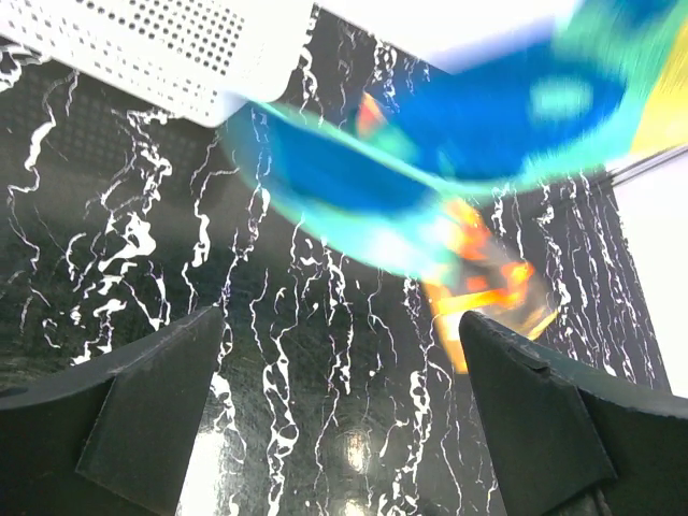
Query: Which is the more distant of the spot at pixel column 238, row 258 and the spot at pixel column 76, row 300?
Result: spot at pixel column 238, row 258
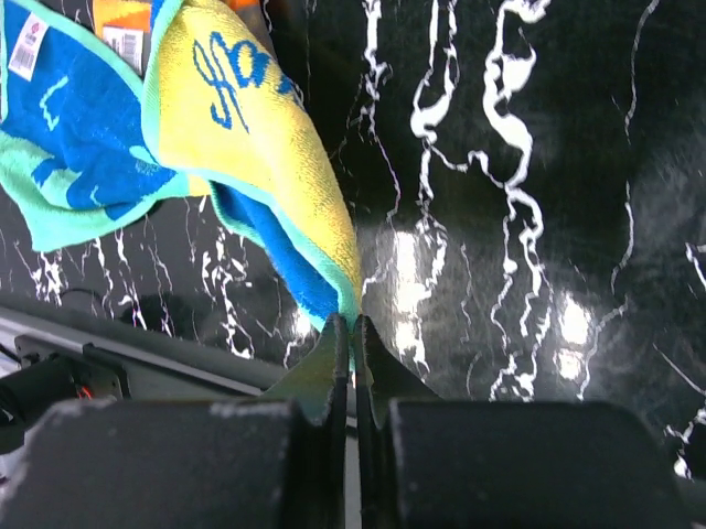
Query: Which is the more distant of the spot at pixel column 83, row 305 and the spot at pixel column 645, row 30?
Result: spot at pixel column 83, row 305
